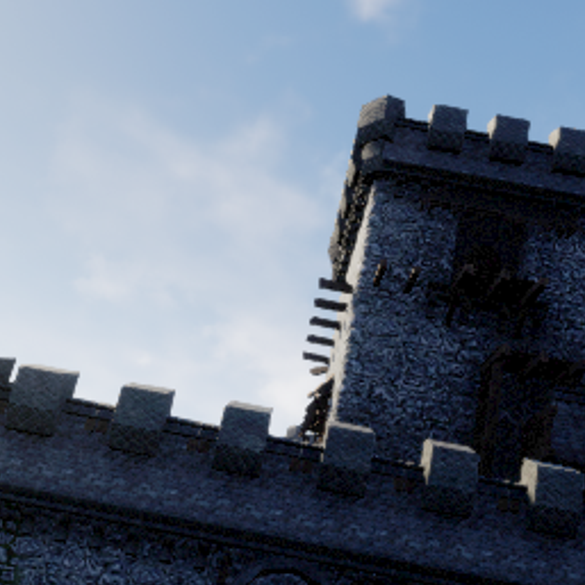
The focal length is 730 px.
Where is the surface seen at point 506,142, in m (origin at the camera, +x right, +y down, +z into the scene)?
(8.40, -5.59, 30.65)

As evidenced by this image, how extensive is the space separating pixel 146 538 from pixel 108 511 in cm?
134

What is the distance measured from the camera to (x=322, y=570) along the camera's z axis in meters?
19.5

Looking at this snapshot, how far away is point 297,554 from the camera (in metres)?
19.3

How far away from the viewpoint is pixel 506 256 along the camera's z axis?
30.5 metres

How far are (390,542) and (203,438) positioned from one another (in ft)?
19.8

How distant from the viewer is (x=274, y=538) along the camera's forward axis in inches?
762

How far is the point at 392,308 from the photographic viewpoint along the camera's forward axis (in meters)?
28.3

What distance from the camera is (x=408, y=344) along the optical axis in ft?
90.8

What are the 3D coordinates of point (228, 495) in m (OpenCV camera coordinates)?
(-1.81, 5.79, 19.82)

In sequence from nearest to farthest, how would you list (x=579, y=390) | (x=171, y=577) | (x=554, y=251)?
(x=171, y=577) → (x=579, y=390) → (x=554, y=251)

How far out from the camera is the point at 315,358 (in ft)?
120

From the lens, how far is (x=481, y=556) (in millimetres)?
19541

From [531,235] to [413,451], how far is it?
1019 cm

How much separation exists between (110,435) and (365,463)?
7216 mm

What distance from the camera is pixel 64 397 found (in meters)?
20.7

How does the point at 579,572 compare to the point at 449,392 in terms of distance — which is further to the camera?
the point at 449,392

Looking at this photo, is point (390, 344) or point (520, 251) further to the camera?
point (520, 251)

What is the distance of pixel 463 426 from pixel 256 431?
9.64 meters

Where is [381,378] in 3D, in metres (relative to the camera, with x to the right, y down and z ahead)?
(3.27, 3.38, 27.00)

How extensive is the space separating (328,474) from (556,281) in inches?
559

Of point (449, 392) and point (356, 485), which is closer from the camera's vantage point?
point (356, 485)

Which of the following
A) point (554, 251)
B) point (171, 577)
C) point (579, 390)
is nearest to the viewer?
point (171, 577)
